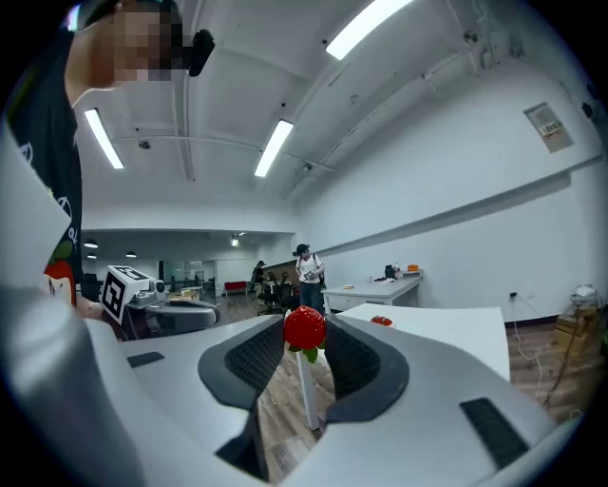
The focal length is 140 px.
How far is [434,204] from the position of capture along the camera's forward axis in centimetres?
137.3

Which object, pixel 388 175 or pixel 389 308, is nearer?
pixel 389 308

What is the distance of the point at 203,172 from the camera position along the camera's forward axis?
104.01 inches

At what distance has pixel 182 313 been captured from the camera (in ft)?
0.499

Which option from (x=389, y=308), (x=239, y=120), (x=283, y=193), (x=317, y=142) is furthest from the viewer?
(x=283, y=193)

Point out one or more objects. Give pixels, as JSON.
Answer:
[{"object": "strawberry", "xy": [306, 328]}]

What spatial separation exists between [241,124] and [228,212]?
1.949m

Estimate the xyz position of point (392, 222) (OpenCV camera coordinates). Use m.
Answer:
(1.281, -0.307, 1.893)

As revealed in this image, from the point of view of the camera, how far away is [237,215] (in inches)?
126.68

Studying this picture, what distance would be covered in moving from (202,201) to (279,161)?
6.498 feet

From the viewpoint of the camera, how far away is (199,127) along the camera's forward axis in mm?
1616

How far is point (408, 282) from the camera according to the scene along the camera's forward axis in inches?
55.77

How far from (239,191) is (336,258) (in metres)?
2.858

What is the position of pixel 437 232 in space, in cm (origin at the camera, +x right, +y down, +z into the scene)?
(167.3, -13.4, 143.1)

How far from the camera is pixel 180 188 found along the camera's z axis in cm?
258.2

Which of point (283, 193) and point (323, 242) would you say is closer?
point (323, 242)

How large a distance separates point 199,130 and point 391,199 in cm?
321.6

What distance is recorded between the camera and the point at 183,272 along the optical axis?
16.883 ft
